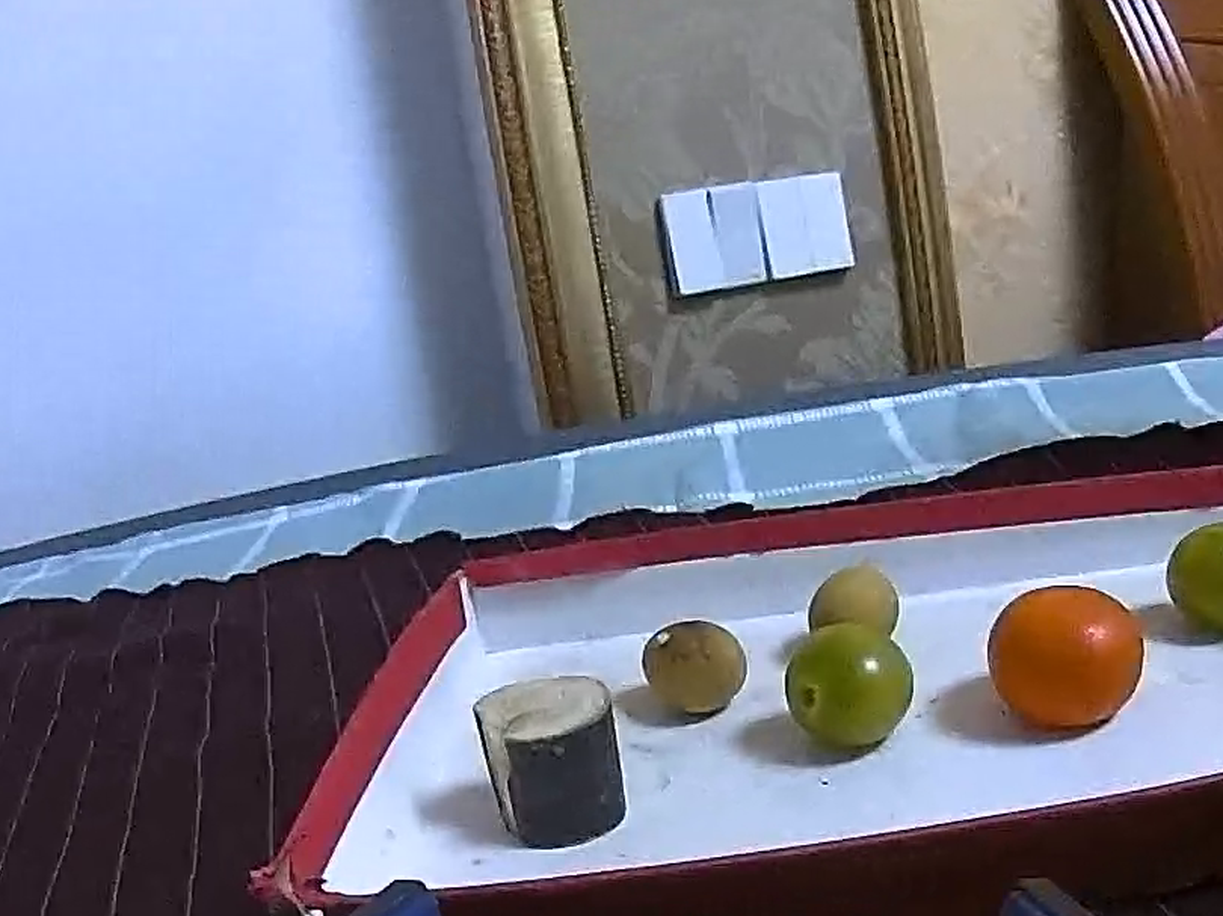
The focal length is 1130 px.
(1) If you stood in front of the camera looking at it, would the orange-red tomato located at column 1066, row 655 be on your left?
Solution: Yes
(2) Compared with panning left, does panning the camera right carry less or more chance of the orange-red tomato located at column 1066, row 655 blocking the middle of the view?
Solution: More
